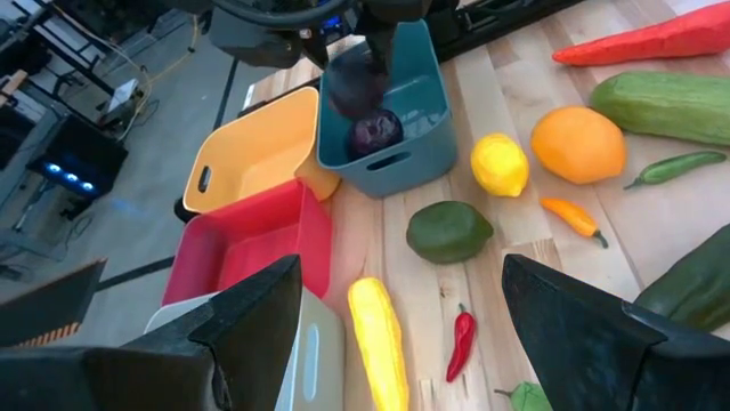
Projected onto the approach axis, the distance from the fingertips to the long yellow vegetable comes to 15.0 centimetres.
Projected onto the approach axis, the distance from the fingertips to the dark green fruit comes to 19.6 centimetres.
Projected onto the approach axis, the distance from the fingertips to the small red chili comes to 14.4 centimetres.
Projected onto the approach axis, the distance from the fingertips to the lemon comes to 22.6 centimetres.
Projected onto the approach axis, the distance from the fingertips to the red basket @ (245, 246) comes to 34.8 centimetres.
Projected onto the approach axis, the distance from the fingertips to the purple round comes to 32.6 centimetres.
Relative to my fingers, the dark green fruit is on my right.
